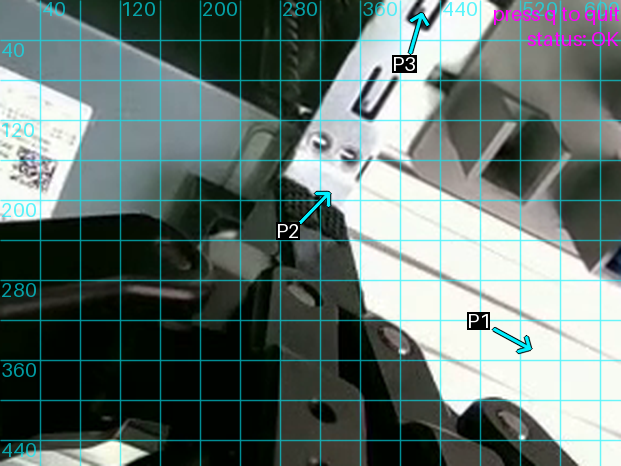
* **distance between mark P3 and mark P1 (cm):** 29.3
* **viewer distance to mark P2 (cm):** 19.7
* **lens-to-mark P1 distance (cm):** 43.7
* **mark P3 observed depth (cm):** 17.7
